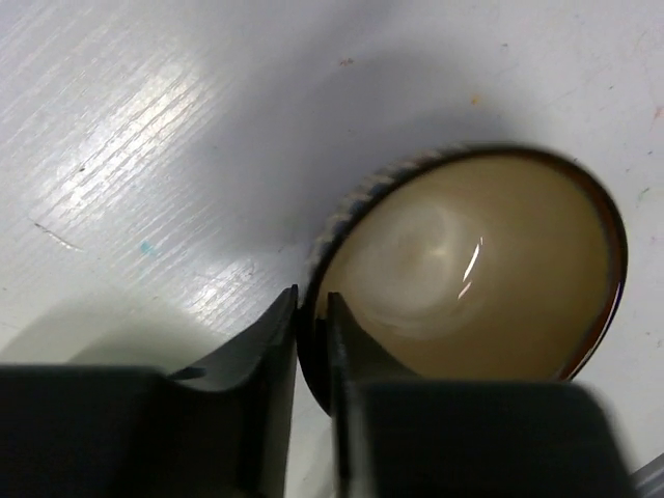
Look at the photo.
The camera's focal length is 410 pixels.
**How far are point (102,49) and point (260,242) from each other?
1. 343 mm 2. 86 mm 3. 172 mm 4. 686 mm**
2

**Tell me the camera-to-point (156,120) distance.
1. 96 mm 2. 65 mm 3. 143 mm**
3

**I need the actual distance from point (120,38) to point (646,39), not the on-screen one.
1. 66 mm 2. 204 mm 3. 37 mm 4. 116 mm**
2

